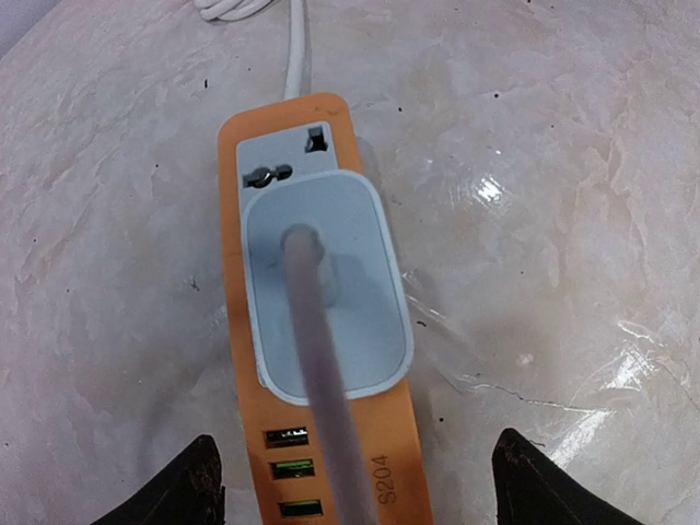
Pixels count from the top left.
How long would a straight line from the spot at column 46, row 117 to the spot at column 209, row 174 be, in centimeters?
16.8 centimeters
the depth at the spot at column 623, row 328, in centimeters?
12.4 centimeters
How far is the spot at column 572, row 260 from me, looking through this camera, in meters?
0.134 meters
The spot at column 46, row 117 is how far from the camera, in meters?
0.200 meters
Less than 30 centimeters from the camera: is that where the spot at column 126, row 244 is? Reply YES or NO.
YES
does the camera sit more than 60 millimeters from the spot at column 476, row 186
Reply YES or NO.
YES
